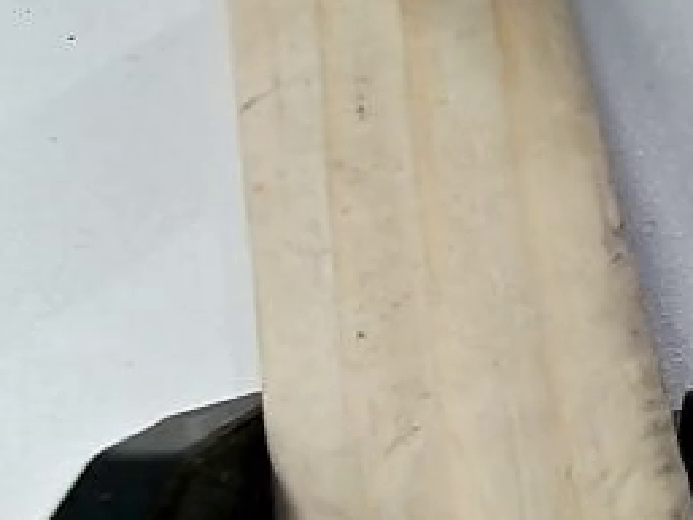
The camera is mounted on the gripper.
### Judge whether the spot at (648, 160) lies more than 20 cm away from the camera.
No.

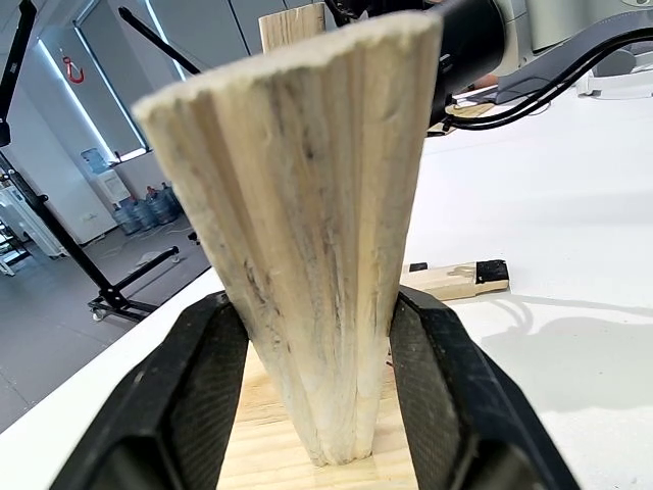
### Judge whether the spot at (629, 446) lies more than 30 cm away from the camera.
No.

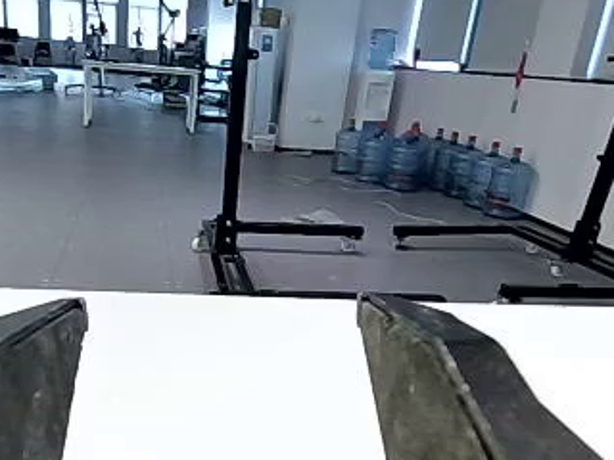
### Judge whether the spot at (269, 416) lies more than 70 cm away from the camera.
No.

